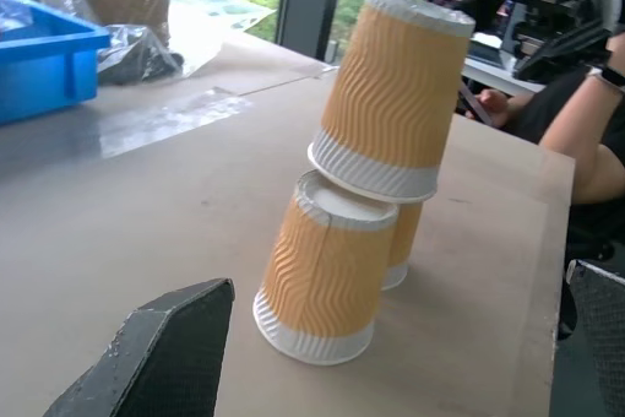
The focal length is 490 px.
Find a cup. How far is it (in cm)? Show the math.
Pixel: (318, 296)
Endpoints: (298, 358), (357, 196)
Size in pixels = √((357 - 298)² + (358 - 196)²) = 172 px
True size ≈ 8.9 cm
Depth = focal length · true size / size in pixels = 490 · 8.9 / 172 = 25.4 cm
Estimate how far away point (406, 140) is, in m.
0.224
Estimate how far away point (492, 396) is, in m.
0.264
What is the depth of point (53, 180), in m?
0.325
